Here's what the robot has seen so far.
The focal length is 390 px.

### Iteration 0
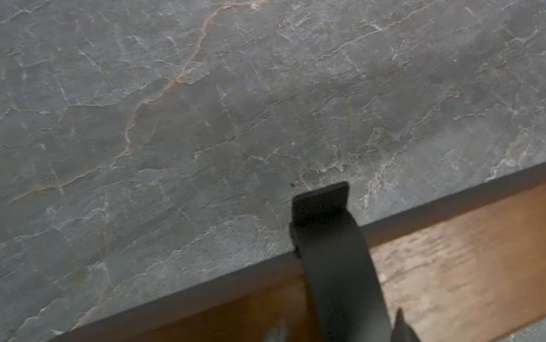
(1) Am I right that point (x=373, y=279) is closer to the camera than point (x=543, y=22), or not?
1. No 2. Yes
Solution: 2.
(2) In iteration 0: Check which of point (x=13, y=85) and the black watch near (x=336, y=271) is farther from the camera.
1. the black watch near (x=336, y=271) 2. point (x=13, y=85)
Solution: 2.
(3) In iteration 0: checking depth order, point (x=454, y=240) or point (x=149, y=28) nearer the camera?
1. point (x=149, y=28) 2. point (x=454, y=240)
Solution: 2.

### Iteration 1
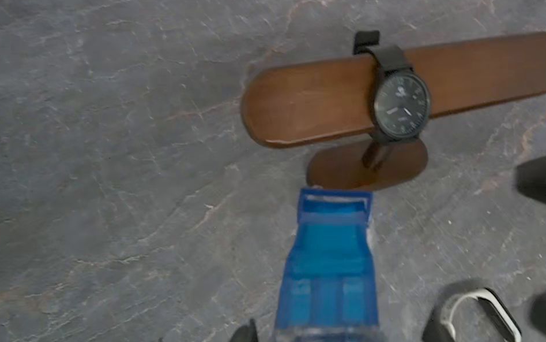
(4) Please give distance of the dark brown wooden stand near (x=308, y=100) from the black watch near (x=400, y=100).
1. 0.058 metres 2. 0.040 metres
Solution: 1.
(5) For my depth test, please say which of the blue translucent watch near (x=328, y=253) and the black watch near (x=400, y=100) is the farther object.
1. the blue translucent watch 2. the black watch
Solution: 2.
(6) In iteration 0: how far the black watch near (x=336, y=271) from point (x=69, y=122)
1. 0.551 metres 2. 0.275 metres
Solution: 2.
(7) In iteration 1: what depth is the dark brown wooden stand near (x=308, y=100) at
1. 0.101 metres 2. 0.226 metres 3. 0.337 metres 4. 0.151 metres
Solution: 2.
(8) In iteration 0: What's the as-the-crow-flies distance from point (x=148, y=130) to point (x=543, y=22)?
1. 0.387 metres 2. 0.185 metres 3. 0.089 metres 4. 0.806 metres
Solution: 1.
